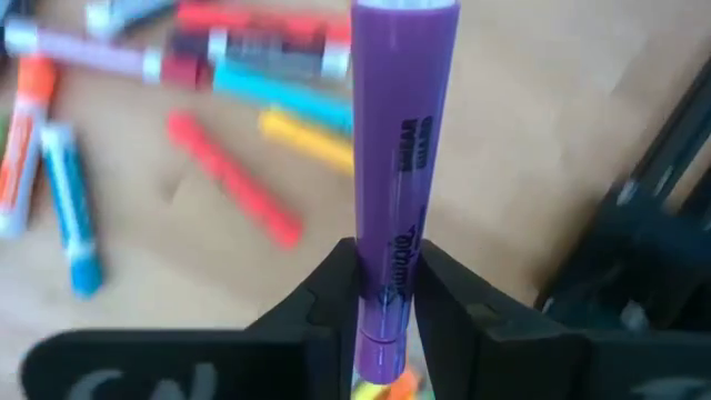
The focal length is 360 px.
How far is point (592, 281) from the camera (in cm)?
27.2
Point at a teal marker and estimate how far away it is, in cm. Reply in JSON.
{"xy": [327, 110], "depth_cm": 25.4}
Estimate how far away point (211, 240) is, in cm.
26.5
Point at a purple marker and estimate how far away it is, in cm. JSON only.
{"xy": [403, 28], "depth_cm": 5.8}
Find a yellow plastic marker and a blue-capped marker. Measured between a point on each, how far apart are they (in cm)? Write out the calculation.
Yellow plastic marker: pixel (282, 128), depth ~ 25.4 cm
Blue-capped marker: pixel (60, 150), depth ~ 23.7 cm
Offset in the image plane ~ 14.5 cm
Depth offset = 25.4 - 23.7 = 1.7 cm
Distance = sqrt(offset in the image plane**2 + depth offset**2) = sqrt(14.5**2 + 1.7**2) = 14.6 cm
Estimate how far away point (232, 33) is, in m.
0.240
